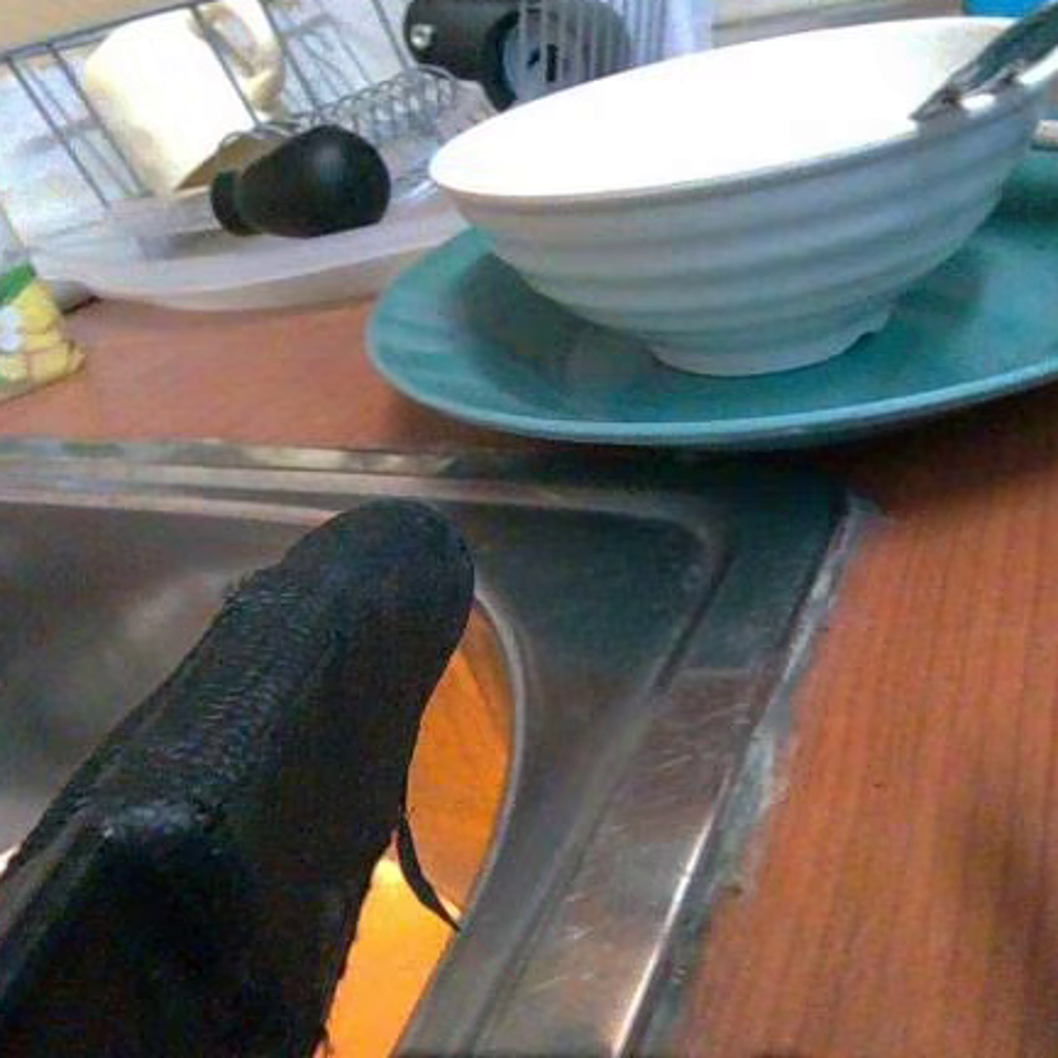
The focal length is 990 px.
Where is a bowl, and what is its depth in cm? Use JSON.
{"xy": [734, 204], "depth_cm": 19.2}
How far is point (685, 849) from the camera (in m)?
0.141
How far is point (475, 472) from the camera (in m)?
0.252
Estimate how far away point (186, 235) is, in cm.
46.9
